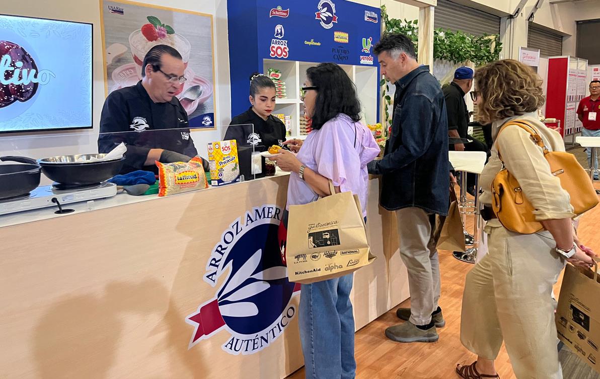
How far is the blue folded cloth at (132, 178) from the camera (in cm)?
176.9
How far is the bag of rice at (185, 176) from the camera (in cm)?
179.2
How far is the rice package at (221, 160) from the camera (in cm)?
193.6
